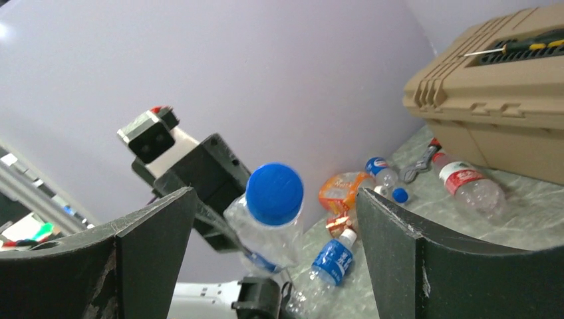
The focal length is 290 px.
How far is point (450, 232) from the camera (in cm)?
8.7
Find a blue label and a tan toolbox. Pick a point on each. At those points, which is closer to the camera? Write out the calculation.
Blue label: at (334, 259), depth ≈ 58.0 cm
Tan toolbox: at (486, 99), depth ≈ 41.9 cm
Depths: 41.9 < 58.0
Answer: tan toolbox
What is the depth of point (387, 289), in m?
0.103
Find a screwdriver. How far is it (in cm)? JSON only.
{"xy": [549, 39], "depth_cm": 37.8}
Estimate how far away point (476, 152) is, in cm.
54.8
